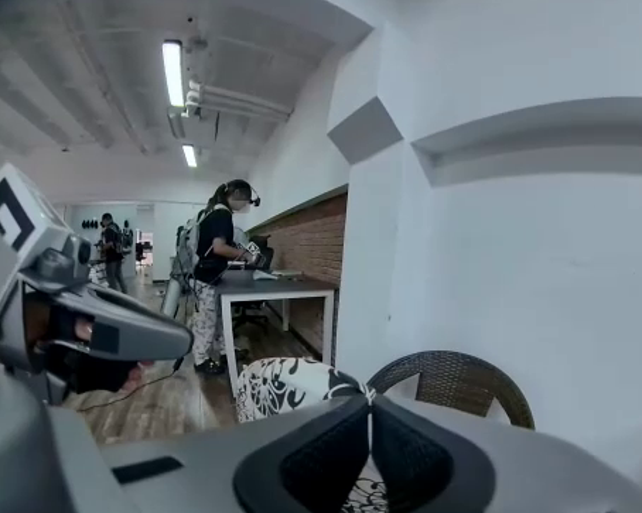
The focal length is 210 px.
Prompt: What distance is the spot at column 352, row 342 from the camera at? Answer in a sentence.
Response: It's about 103.3 cm away.

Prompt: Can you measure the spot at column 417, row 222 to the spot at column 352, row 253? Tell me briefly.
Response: roughly 37.0 cm

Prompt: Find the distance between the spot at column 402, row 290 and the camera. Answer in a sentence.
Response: I'd estimate 82.5 cm.

